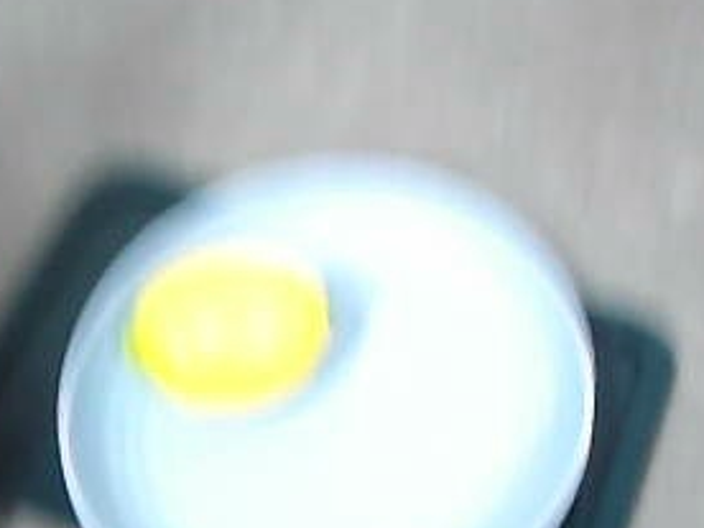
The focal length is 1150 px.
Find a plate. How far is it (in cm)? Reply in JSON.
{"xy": [457, 422], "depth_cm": 43.8}
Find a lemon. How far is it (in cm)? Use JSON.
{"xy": [233, 327], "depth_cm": 41.1}
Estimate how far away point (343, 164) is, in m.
0.519
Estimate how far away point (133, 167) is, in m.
0.521
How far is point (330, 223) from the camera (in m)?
0.476
